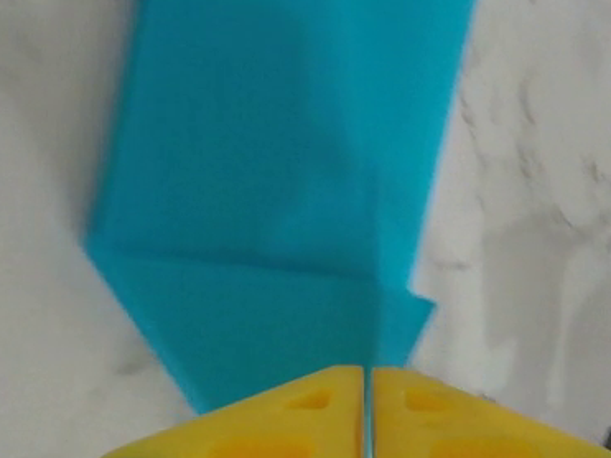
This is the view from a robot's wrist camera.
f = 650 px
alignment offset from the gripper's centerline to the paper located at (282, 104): left: 21 mm, up: 18 mm
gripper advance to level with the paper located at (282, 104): 72 mm
